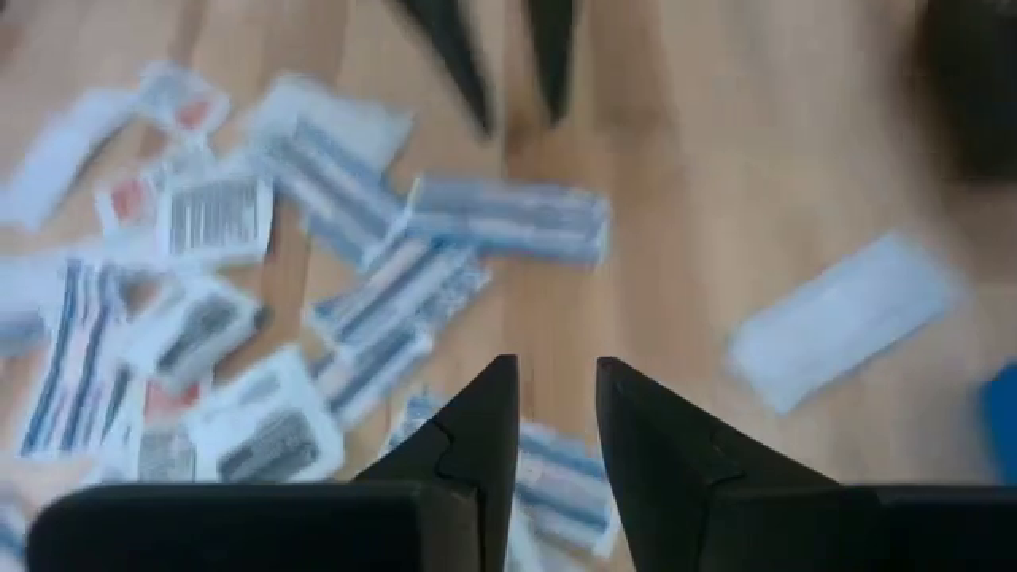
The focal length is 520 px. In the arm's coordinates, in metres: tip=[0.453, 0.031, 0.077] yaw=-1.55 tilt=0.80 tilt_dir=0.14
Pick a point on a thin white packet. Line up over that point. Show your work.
Thin white packet: at (266, 436)
Spot straight below the gripper: (570, 439)
Error right in the picture ≈ -0.116 m
Error up in the picture ≈ 0.001 m
Picture right, in the arm's axes = (cos(yaw), sin(yaw)) = (cos(-1.55), sin(-1.55)) = (0.021, -1.000)
Picture up, in the arm's axes = (-sin(yaw), cos(yaw)) = (1.000, 0.021)
Move = error right * picture right + error up * picture up = -0.116 * (0.021, -1.000) + 0.001 * (1.000, 0.021) = (-0.001, 0.116) m
Target = tip + move = (0.453, 0.031) + (-0.001, 0.116) = (0.452, 0.147) m
Length of the move = sqrt((-0.001)^2 + 0.116^2) = 0.116 m
Already lined up (within 0.02 m)? 0.116 >= 0.02, so no
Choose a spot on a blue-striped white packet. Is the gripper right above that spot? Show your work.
Blue-striped white packet: at (545, 221)
Spot straight below the gripper: (570, 439)
Error right in the picture ≈ -0.007 m
Error up in the picture ≈ 0.091 m
Picture right, in the arm's axes = (cos(yaw), sin(yaw)) = (cos(-1.55), sin(-1.55)) = (0.021, -1.000)
Picture up, in the arm's axes = (-sin(yaw), cos(yaw)) = (1.000, 0.021)
Move = error right * picture right + error up * picture up = -0.007 * (0.021, -1.000) + 0.091 * (1.000, 0.021) = (0.091, 0.009) m
Target = tip + move = (0.453, 0.031) + (0.091, 0.009) = (0.544, 0.040) m
Length of the move = sqrt(0.091^2 + 0.009^2) = 0.091 m
Lined up (within 0.02 m)? 0.091 >= 0.02, so no
